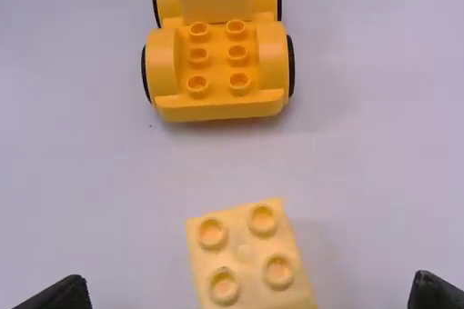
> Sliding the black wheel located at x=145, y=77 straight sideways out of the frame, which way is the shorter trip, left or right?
Left
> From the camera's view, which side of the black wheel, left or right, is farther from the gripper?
Left
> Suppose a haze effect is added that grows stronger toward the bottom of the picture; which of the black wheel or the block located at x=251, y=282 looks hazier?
The block
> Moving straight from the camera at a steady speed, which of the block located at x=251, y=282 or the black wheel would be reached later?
The black wheel
